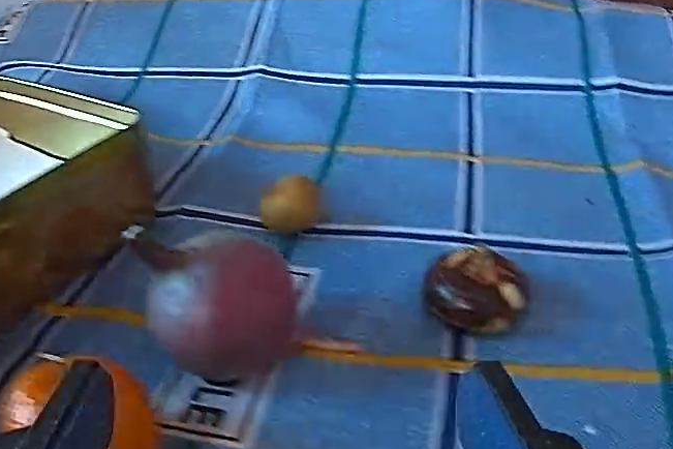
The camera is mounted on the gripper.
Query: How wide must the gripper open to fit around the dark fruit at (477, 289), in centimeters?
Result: 3.8 cm
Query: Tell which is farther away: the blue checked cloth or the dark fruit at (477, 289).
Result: the blue checked cloth
